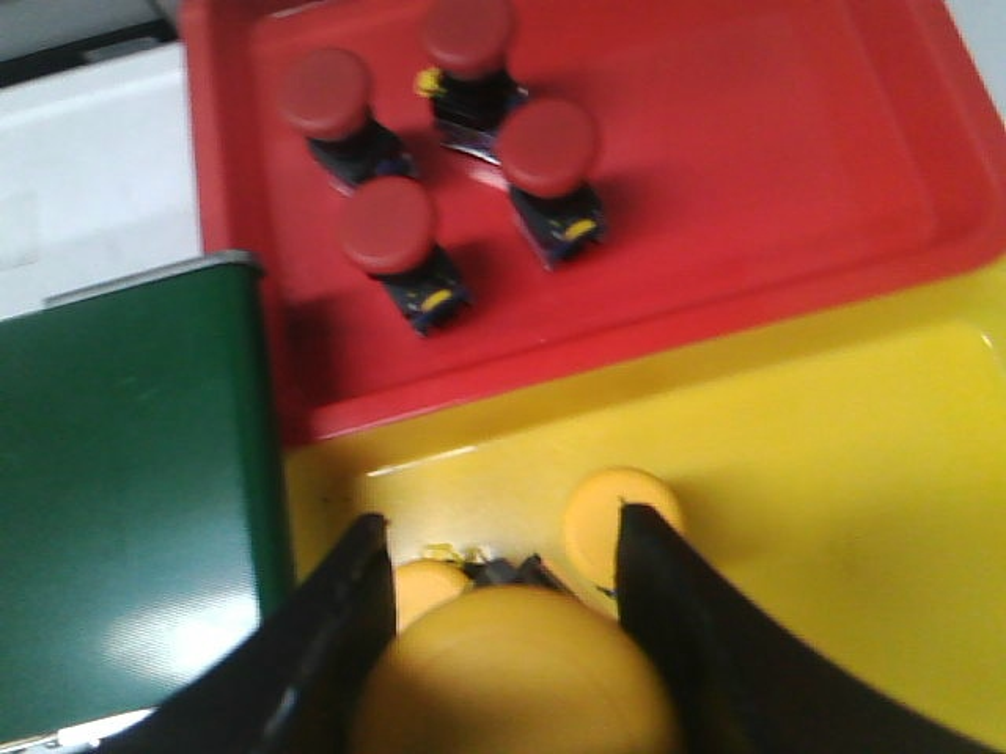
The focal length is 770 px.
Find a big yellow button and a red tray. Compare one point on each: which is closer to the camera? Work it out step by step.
Big yellow button: at (510, 677), depth ≈ 8.1 cm
Red tray: at (755, 204), depth ≈ 34.5 cm
Depths: 8.1 < 34.5
Closer to the camera: big yellow button
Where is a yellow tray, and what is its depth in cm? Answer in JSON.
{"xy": [849, 519], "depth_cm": 30.3}
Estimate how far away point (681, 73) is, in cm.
37.3
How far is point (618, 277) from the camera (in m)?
0.341
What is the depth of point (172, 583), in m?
0.263
